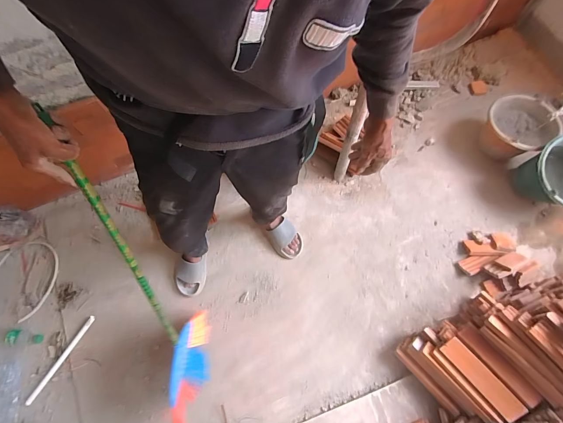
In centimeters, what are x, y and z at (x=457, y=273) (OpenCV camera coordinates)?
(65.6, 23.4, 113.4)

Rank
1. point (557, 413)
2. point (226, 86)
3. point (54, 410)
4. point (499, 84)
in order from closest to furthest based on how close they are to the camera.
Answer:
point (226, 86) < point (557, 413) < point (54, 410) < point (499, 84)

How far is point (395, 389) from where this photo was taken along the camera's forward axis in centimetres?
100.3

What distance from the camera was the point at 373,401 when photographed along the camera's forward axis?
3.238ft

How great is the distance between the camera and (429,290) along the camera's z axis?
44.02 inches

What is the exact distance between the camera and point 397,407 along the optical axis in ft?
3.23

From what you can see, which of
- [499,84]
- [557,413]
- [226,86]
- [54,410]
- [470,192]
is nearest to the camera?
[226,86]

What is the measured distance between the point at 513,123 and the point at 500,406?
1035 millimetres

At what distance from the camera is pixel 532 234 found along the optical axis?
1.21m

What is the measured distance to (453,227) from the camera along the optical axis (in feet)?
3.94

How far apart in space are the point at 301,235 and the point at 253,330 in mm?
404

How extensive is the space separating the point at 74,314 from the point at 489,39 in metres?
2.18

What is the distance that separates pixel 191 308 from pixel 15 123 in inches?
34.36

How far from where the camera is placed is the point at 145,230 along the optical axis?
120.6cm

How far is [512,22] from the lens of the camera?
1410mm

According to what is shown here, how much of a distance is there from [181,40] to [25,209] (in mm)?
1407

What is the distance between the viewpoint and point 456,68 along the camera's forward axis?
1416 millimetres

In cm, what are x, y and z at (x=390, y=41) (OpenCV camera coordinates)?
(14.7, -23.1, 40.9)

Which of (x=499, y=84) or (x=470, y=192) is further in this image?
(x=499, y=84)

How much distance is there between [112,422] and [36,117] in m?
1.06

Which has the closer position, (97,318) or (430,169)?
(97,318)

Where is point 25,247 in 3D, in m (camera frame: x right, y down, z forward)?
(-1.107, 0.154, 1.173)

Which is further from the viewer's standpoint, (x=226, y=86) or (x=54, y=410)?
(x=54, y=410)
